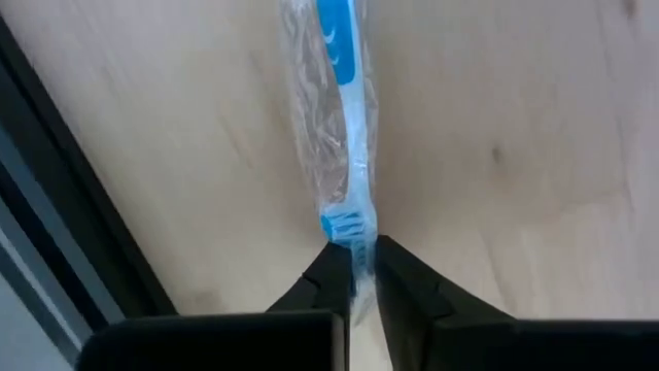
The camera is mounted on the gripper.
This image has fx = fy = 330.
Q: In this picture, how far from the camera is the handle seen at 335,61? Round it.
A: 3 in
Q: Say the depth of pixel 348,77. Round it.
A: 4 in
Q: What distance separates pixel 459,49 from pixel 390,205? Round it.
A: 2 in
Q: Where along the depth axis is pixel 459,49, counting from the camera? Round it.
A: 4 in
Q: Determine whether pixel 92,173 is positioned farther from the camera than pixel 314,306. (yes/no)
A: yes
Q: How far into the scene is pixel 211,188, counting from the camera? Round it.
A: 4 in
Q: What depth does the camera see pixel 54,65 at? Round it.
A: 4 in
